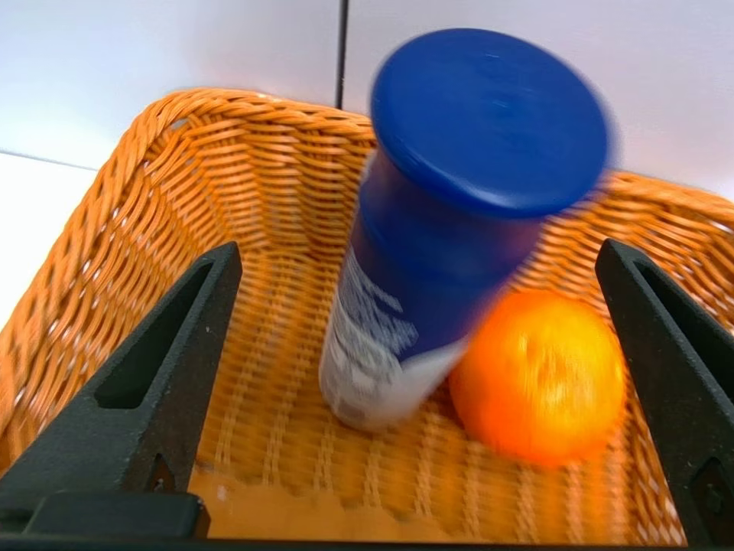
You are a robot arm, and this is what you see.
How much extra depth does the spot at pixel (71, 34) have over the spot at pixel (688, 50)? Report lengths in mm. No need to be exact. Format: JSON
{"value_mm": 41}
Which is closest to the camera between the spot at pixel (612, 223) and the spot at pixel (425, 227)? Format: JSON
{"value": "spot at pixel (425, 227)"}
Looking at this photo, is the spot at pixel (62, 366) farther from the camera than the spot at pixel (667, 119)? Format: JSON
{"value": false}
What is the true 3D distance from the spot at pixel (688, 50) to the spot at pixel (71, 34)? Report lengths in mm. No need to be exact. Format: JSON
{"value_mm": 260}
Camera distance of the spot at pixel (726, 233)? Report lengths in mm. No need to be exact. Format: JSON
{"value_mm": 229}
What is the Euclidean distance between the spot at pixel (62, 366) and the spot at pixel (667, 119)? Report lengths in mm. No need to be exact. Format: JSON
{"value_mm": 262}
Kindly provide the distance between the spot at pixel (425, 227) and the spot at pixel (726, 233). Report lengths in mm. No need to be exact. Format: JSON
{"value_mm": 203}
